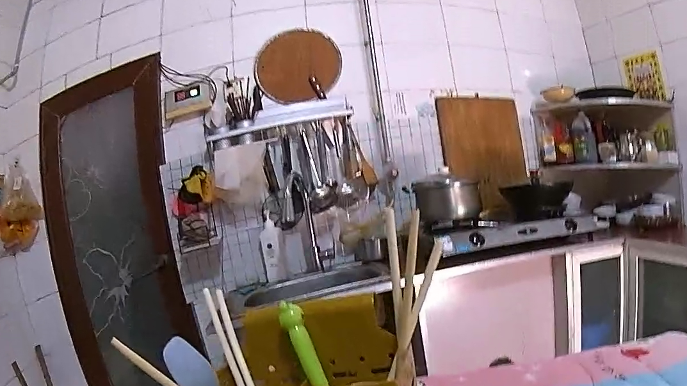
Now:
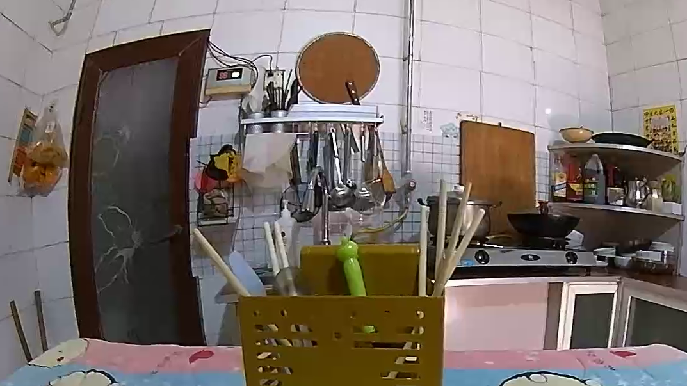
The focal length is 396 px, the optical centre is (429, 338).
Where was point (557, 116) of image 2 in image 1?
[536, 77]
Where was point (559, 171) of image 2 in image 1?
[546, 134]
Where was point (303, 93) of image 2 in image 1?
[266, 97]
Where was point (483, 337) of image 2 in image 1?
[490, 324]
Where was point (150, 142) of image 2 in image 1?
[120, 177]
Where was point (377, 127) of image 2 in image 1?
[348, 119]
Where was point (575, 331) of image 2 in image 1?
[585, 305]
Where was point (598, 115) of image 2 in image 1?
[577, 71]
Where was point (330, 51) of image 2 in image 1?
[287, 50]
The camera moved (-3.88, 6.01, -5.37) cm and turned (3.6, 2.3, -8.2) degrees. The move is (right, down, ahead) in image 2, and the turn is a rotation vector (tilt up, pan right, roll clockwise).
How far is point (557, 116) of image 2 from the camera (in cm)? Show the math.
Match in image 1: (536, 77)
Lens distortion: too large to triangulate
Estimated depth ≈ 187.1 cm
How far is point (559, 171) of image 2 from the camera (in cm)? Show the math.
Match in image 1: (546, 134)
Lens distortion: too large to triangulate
Estimated depth ≈ 191.0 cm
